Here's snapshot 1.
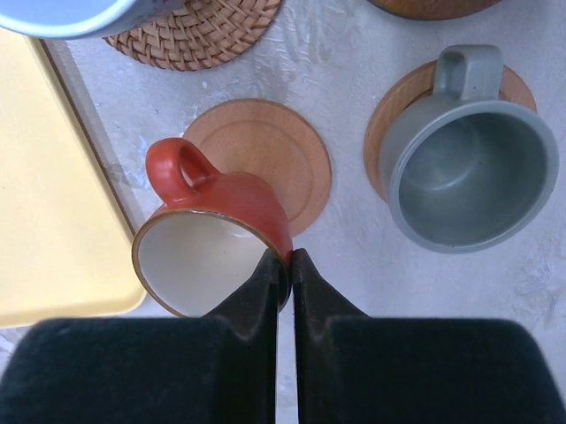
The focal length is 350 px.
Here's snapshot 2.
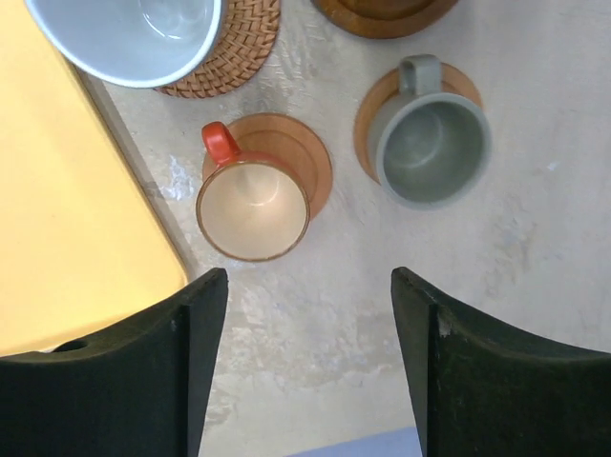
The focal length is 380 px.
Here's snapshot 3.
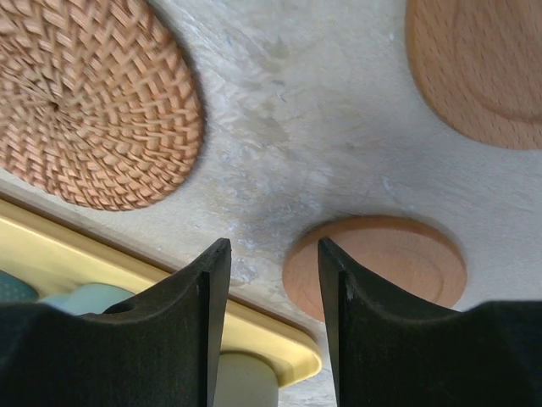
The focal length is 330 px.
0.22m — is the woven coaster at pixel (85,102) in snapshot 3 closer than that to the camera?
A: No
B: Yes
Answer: B
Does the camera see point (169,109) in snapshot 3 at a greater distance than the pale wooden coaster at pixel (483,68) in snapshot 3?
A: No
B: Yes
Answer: B
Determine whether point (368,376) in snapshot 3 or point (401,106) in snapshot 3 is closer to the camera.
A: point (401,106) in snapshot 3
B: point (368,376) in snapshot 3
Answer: B
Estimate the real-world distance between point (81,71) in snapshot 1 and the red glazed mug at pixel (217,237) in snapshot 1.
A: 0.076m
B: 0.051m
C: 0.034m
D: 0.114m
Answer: D
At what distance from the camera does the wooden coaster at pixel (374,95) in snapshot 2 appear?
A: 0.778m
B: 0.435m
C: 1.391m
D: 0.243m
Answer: D
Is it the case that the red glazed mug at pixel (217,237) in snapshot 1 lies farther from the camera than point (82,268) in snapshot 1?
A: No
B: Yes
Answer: A
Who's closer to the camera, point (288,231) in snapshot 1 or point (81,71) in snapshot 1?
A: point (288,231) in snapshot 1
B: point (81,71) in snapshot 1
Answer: A
